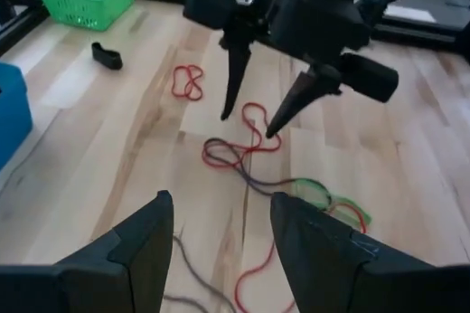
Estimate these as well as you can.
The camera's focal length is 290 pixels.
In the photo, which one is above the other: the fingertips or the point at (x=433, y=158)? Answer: the point at (x=433, y=158)
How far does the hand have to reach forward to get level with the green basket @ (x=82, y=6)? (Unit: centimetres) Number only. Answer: 38.4
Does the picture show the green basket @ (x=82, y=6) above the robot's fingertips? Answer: yes
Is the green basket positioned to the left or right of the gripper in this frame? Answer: left
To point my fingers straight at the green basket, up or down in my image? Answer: up
